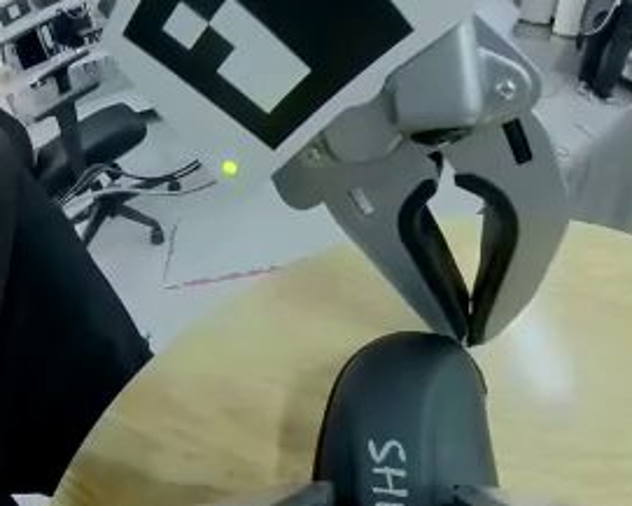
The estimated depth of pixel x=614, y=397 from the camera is 14.1 centimetres.
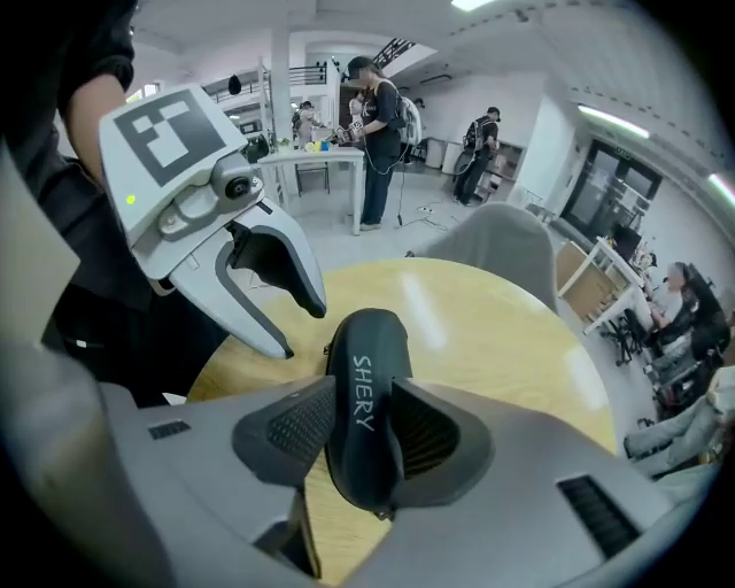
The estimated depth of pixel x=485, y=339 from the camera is 19.7 centimetres.
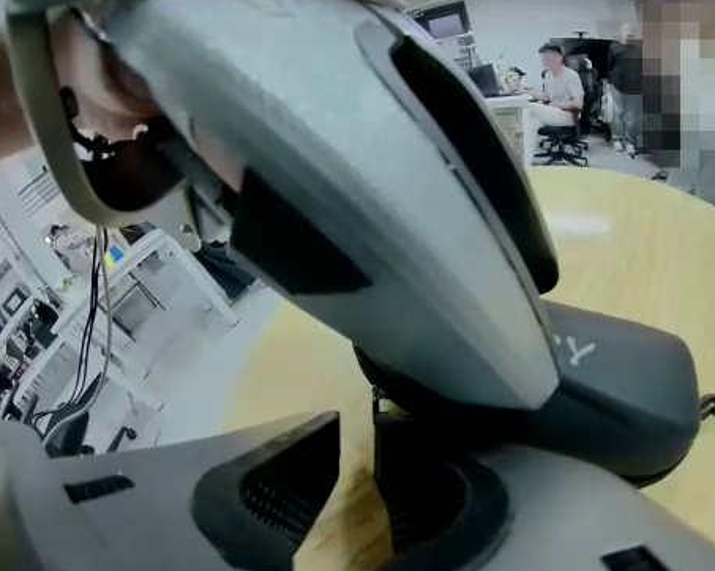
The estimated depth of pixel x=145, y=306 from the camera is 235.4 centimetres.
